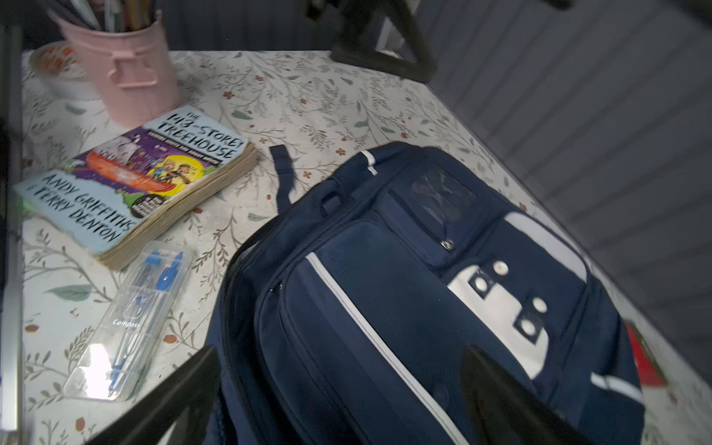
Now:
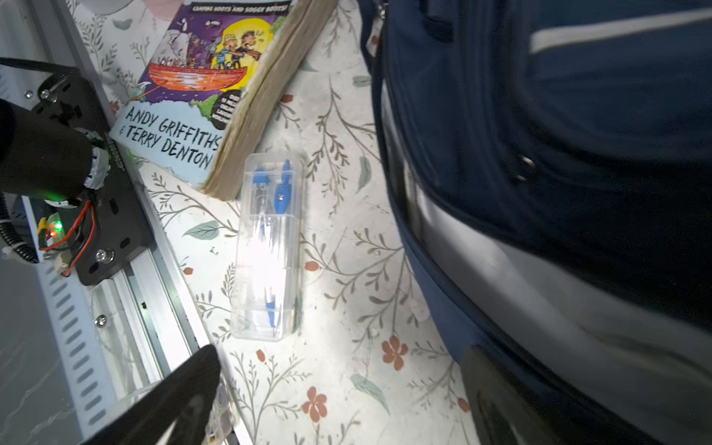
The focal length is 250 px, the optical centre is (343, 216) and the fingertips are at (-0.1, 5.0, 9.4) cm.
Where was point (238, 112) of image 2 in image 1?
[157, 211]
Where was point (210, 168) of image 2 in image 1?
[114, 242]
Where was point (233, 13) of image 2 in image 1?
[179, 149]
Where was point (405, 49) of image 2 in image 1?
[291, 219]
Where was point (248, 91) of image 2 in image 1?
[171, 201]
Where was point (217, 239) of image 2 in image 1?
[83, 302]
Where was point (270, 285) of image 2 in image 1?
[125, 349]
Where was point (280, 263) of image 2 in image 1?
[142, 330]
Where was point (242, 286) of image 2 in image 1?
[92, 347]
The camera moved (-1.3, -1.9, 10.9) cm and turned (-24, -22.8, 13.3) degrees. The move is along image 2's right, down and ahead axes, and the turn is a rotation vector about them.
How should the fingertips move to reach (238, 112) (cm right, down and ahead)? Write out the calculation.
In image 1: (157, 211)
Lens distortion: small
Corrected for the turn = (157, 211) rotated by (24, 22.8, -13.3) degrees = (267, 139)
Parallax in x = 267 − 238 = 29 px
Pixels from centre = 267 − 343 = -76 px
Depth = (focal length × move right − pixels from centre × move ahead) ÷ parallax = (250 × (-1.3) − (-76) × 10.9) ÷ 29 = (-325 − (-828.4)) ÷ 29 = 503.4 ÷ 29 = 17.4 cm
Right of the camera ≈ -7.3 cm
Down from the camera ≈ -6.7 cm
Offset = (right, down, depth) − fingertips = (-7.3, -6.7, 17.4) − (-0.1, 5.0, 9.4) = (-7.2, -11.7, 8.0) cm
Between the fingers? no
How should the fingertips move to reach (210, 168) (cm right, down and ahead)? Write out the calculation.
In image 1: (114, 242)
Lens distortion: small
Corrected for the turn = (114, 242) rotated by (24, 22.8, -13.3) degrees = (251, 172)
Parallax in x = 251 − 210 = 41 px
Pixels from centre = 251 − 343 = -92 px
Depth = (focal length × move right − pixels from centre × move ahead) ÷ parallax = (250 × (-1.3) − (-92) × 10.9) ÷ 41 = (-325 − (-1002.8)) ÷ 41 = 677.8 ÷ 41 = 16.5 cm
Right of the camera ≈ -8.8 cm
Down from the camera ≈ -3.0 cm
Offset = (right, down, depth) − fingertips = (-8.8, -3.0, 16.5) − (-0.1, 5.0, 9.4) = (-8.7, -8.0, 7.1) cm
Between the fingers? no
